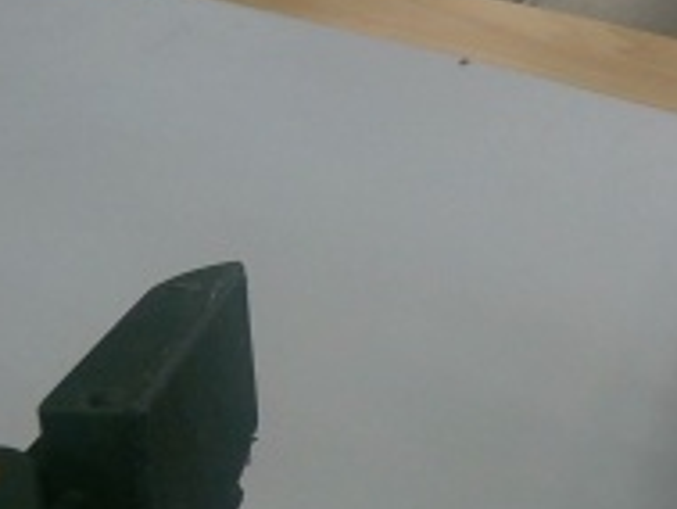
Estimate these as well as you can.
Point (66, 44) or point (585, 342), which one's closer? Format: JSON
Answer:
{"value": "point (585, 342)"}
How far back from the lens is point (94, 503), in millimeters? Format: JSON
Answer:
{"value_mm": 72}
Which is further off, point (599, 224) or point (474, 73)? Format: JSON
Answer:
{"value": "point (474, 73)"}
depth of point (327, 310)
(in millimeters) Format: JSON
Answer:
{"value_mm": 279}
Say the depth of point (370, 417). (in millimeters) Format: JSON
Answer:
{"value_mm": 244}
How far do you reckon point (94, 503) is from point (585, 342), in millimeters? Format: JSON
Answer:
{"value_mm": 212}
